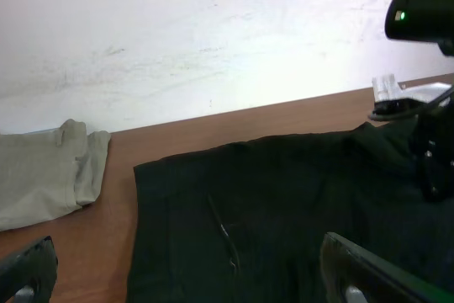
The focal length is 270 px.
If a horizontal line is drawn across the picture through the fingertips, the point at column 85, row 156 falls above it.
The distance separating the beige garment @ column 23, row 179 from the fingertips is 16.5 inches.
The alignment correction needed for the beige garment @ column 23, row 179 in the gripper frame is 10.3 inches to the left and 6.1 inches down.
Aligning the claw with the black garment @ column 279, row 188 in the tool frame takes 4.8 inches to the right and 5.4 inches down.
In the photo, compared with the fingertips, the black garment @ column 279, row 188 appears higher.
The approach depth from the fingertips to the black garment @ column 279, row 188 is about 9.5 inches.
